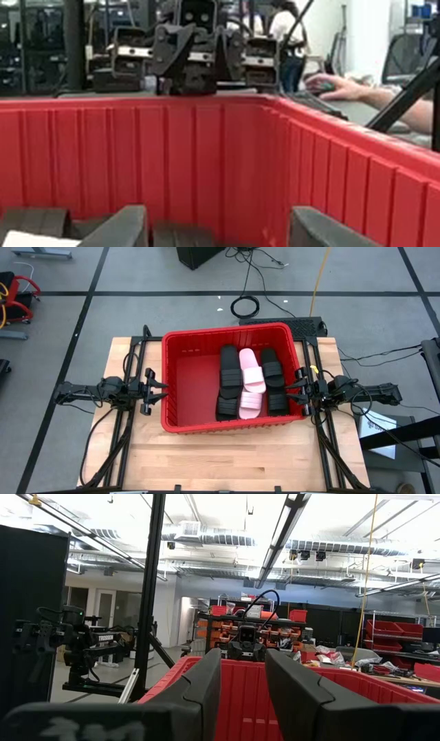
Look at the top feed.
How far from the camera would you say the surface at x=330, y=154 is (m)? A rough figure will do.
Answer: 0.41 metres
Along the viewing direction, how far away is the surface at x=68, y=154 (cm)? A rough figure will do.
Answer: 58 centimetres
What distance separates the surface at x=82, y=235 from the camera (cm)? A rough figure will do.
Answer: 52 centimetres
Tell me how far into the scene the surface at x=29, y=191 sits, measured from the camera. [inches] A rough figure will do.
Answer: 23 inches
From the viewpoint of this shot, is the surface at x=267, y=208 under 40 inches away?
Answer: yep
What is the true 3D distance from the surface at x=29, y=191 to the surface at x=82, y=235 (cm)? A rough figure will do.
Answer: 10 centimetres
